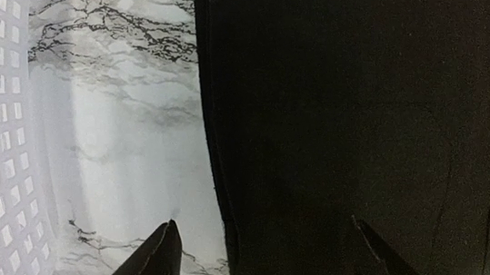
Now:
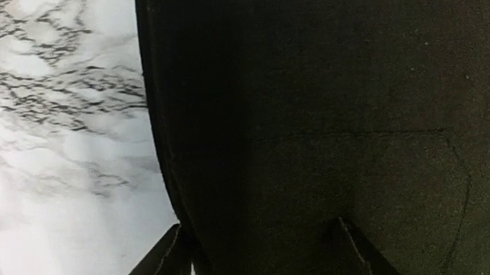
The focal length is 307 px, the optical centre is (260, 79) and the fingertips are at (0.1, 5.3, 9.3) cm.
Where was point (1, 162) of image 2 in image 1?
[122, 96]
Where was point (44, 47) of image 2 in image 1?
[183, 0]
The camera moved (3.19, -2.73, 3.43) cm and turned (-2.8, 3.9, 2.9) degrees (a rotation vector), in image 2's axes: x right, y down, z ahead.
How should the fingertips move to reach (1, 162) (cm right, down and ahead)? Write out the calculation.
Same point in image 1: (122, 96)
Lens distortion: too large to triangulate
Estimated depth ≈ 8.6 cm
Right of the camera ≈ -9.9 cm
Down from the camera ≈ 3.2 cm
Offset = (right, down, depth) - fingertips = (-9.9, 3.2, 8.6) - (0.1, 5.3, 9.3) = (-10.0, -2.1, -0.7) cm
Between the fingers? no
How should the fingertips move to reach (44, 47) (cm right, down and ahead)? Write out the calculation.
Same point in image 1: (183, 0)
Lens distortion: too large to triangulate
Estimated depth ≈ 8.8 cm
Right of the camera ≈ -7.5 cm
Down from the camera ≈ -1.1 cm
Offset = (right, down, depth) - fingertips = (-7.5, -1.1, 8.8) - (0.1, 5.3, 9.3) = (-7.6, -6.4, -0.5) cm
Between the fingers? no
